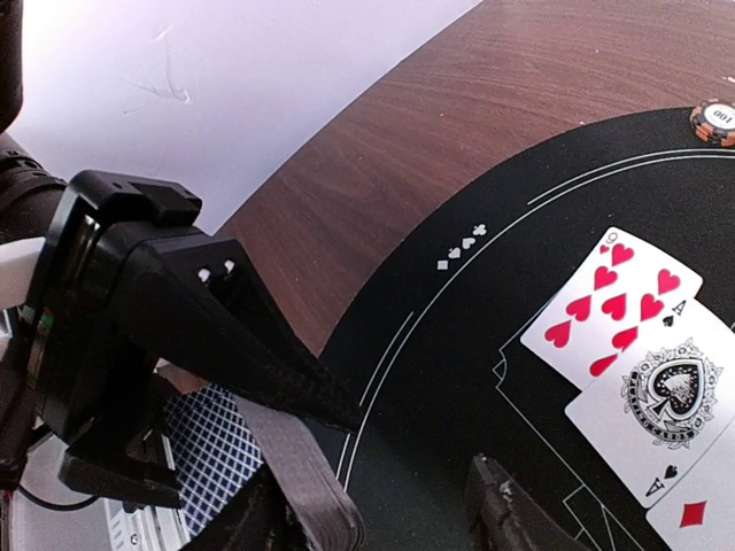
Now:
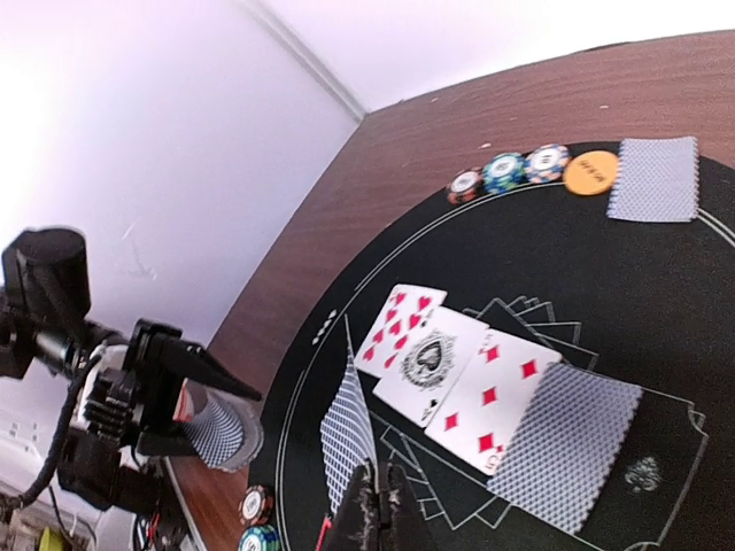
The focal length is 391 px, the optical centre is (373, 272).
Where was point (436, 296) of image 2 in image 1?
[688, 280]
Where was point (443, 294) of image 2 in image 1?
[698, 281]
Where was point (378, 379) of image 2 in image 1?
[576, 390]
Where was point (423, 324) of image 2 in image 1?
[666, 321]
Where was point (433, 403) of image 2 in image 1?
[670, 472]
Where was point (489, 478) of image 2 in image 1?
out of view
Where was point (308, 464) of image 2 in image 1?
[405, 491]
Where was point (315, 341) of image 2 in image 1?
[442, 266]
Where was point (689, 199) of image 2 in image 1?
out of view
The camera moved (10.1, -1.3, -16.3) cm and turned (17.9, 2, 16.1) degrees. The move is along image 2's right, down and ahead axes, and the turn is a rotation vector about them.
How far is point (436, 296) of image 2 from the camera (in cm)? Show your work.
Same point in image 1: (688, 280)
Lens distortion: too large to triangulate
Estimated depth ≈ 31.7 cm
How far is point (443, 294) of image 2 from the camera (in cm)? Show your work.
Same point in image 1: (698, 281)
Lens distortion: too large to triangulate
Estimated depth ≈ 31.2 cm
